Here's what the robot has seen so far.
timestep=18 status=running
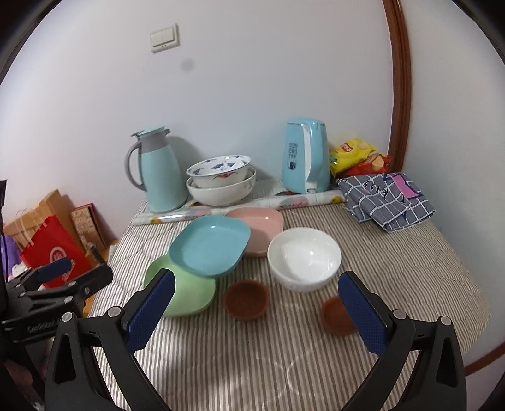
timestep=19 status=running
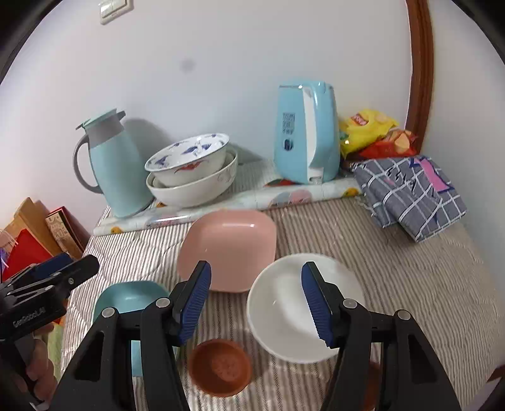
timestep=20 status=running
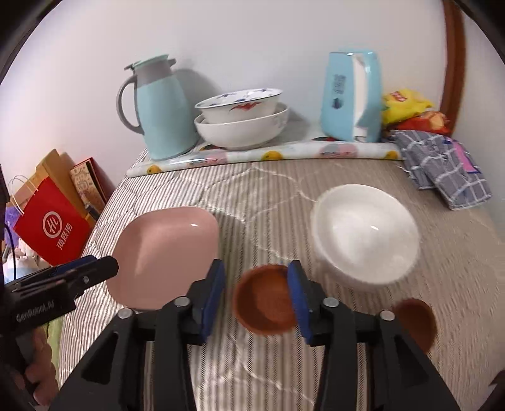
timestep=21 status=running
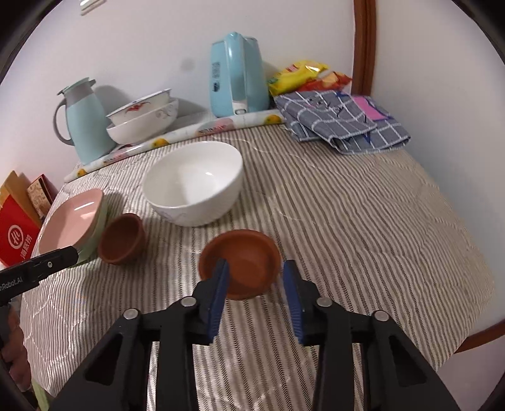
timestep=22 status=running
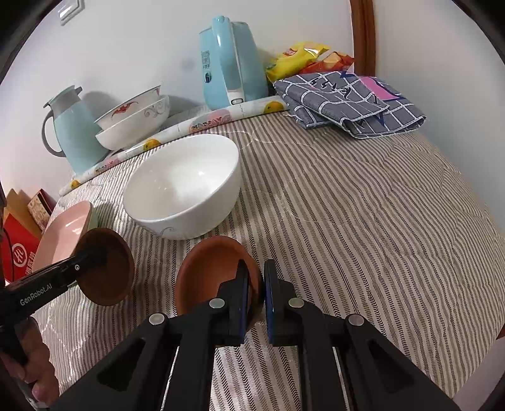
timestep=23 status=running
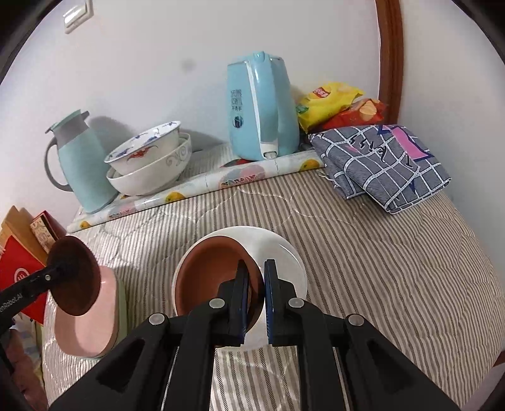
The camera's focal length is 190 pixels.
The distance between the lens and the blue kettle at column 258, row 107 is 243 mm.
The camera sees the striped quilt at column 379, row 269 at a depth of 201 mm.
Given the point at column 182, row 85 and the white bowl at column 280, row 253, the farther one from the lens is the point at column 182, row 85.
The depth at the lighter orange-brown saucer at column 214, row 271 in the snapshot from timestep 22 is 123 mm.
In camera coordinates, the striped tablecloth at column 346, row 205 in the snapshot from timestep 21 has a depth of 236 mm.
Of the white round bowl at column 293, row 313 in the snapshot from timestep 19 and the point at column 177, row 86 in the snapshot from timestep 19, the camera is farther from the point at column 177, row 86 in the snapshot from timestep 19.
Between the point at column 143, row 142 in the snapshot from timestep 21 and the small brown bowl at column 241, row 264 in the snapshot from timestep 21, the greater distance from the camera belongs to the point at column 143, row 142 in the snapshot from timestep 21.
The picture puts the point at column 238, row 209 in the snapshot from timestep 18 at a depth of 463 mm.
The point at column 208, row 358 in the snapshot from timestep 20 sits 153 mm from the camera.
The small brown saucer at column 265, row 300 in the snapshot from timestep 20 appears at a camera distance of 186 mm.
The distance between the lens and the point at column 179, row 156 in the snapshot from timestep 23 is 310 mm.
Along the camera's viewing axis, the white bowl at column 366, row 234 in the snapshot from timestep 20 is 203 mm out.
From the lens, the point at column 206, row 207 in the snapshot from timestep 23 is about 309 mm away.
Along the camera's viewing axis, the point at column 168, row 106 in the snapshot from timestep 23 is 366 mm out.
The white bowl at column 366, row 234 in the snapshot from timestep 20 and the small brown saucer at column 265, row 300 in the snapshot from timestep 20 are 138 mm apart.
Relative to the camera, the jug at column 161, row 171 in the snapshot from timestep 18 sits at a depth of 466 mm.
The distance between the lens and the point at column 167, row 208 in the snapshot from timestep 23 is 319 mm.
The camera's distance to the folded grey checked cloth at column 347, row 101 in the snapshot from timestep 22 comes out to 258 mm.
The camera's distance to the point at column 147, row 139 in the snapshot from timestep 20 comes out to 363 mm.
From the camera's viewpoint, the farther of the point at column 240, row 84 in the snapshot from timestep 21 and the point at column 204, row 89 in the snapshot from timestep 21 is the point at column 204, row 89 in the snapshot from timestep 21.
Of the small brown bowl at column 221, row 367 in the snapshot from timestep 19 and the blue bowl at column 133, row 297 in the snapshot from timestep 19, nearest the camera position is the small brown bowl.
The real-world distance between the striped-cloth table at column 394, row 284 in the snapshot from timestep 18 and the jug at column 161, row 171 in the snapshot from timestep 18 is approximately 602 mm.
